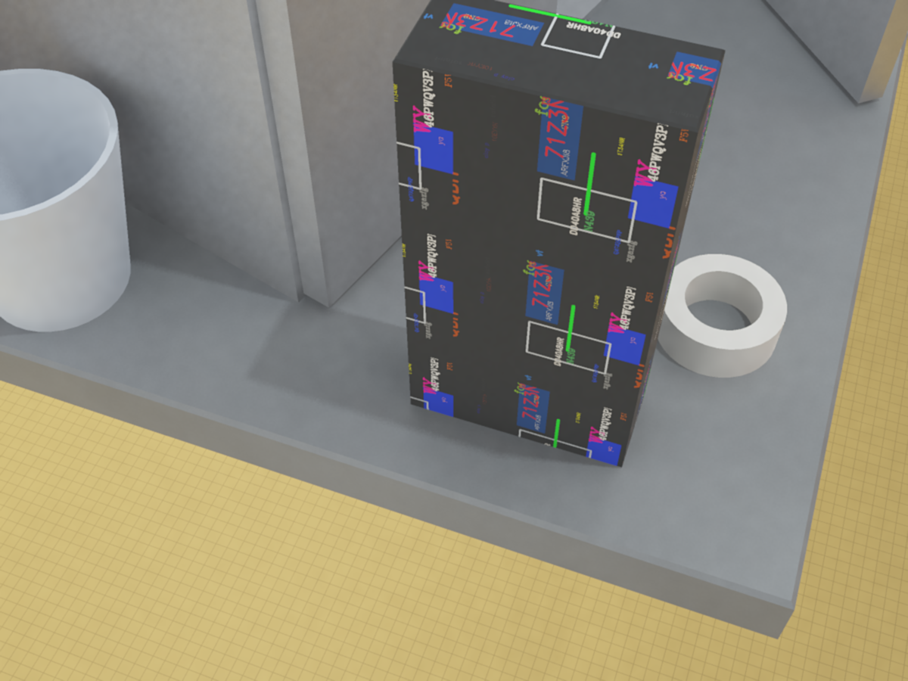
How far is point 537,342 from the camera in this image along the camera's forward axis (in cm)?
38.8

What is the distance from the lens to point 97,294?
0.466 metres

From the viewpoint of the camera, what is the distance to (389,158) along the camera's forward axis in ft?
1.507

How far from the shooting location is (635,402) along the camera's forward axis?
0.395 meters

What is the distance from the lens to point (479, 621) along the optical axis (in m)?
1.319

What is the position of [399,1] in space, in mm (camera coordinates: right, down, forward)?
(-20, -125, 410)

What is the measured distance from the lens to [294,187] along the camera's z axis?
427 mm

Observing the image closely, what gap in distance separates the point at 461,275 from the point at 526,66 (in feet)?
0.281

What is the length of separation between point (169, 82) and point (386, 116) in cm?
8.4

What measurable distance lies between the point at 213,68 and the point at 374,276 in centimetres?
12.6

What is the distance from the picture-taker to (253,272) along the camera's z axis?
0.489 m

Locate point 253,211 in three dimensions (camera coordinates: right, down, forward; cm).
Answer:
(-8.2, -5.2, 45.2)

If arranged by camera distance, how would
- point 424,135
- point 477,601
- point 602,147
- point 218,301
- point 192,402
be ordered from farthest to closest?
1. point 477,601
2. point 218,301
3. point 192,402
4. point 424,135
5. point 602,147

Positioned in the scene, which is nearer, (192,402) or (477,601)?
(192,402)

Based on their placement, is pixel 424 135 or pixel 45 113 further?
pixel 45 113

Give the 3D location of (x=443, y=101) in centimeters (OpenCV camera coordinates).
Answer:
(-0.3, -6.8, 31.8)

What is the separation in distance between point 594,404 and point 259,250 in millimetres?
161

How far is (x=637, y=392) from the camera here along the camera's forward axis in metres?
0.390

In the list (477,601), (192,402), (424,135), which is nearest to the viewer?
(424,135)

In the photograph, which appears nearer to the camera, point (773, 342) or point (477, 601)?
point (773, 342)

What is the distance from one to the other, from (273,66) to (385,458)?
0.153 meters

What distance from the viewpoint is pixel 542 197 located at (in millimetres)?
334

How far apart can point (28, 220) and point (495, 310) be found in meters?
0.175
